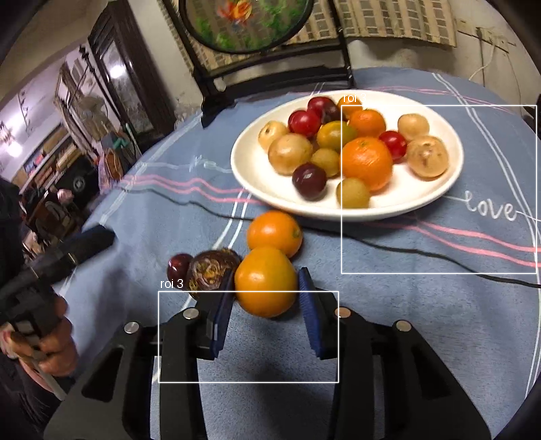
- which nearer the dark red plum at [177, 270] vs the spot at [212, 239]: dark red plum at [177, 270]
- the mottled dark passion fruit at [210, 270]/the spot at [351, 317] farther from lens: mottled dark passion fruit at [210, 270]
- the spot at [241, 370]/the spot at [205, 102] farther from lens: spot at [205, 102]
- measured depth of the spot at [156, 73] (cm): 109.6
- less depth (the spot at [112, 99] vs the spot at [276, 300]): spot at [276, 300]
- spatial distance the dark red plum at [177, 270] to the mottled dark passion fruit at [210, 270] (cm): 3.9
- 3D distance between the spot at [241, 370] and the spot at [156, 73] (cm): 175.5
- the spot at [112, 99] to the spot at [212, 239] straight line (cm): 199.5
